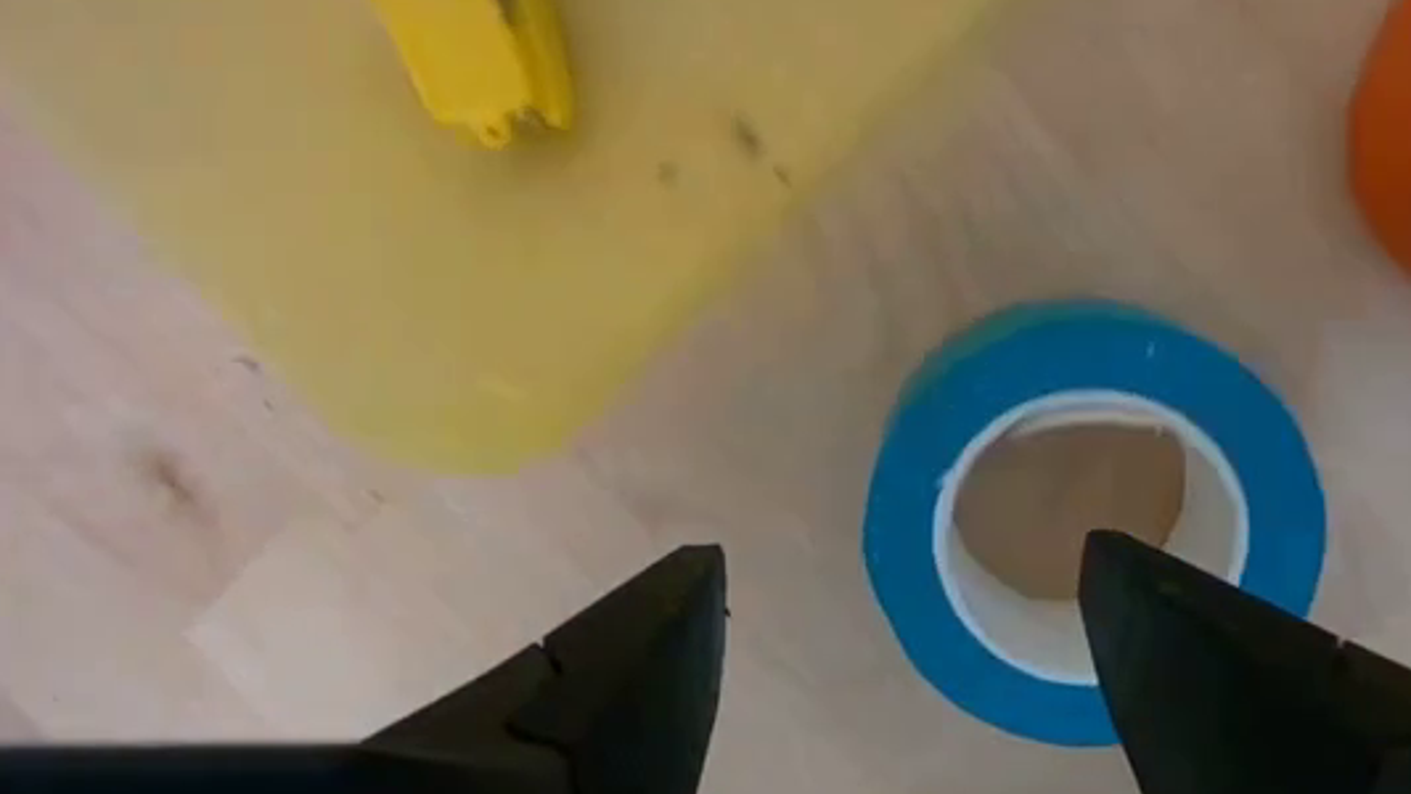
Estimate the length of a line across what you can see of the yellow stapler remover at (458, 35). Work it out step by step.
True size ~ 2.3 cm
Endpoints: (400, 51), (556, 9)
Size in the image = sqrt((556 - 400)**2 + (51 - 9)**2) = 162 px
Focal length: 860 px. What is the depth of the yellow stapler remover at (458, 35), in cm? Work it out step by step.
Distance = focal length * true size / size in the image = 860 * 2.3 / 162 = 12.2 cm
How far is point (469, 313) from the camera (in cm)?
14.8
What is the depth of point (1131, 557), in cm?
9.5
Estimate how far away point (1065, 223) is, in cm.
12.8
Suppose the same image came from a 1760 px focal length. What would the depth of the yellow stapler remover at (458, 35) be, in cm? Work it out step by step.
Distance = focal length * true size / size in the image = 1760 * 2.3 / 162 = 25.0 cm
